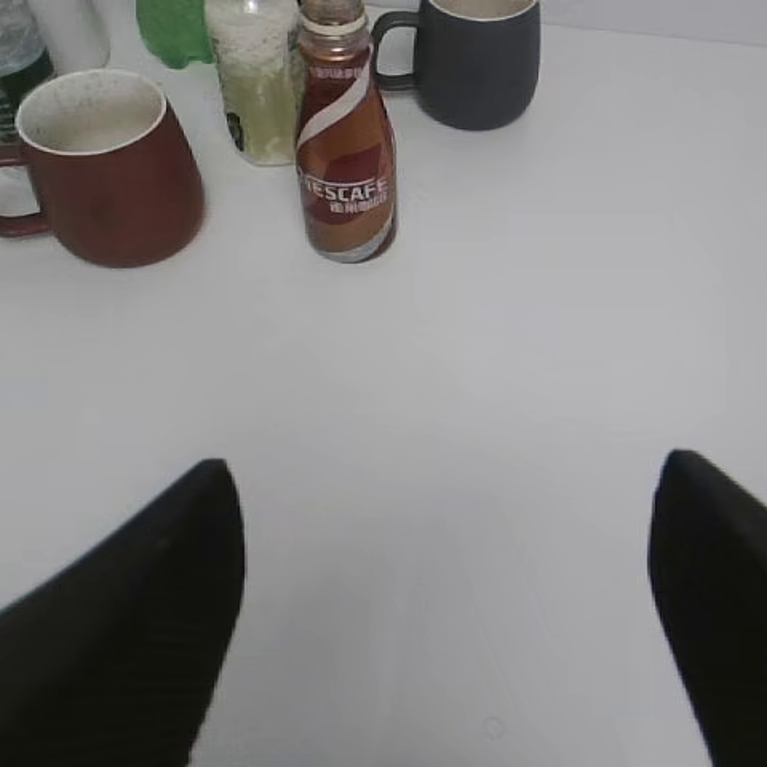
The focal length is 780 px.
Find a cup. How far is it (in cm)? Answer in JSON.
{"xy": [143, 192], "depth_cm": 42.8}
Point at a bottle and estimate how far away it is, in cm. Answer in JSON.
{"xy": [345, 135], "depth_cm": 41.2}
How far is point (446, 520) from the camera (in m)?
0.379
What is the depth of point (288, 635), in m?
0.345
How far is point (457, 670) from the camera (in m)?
0.339
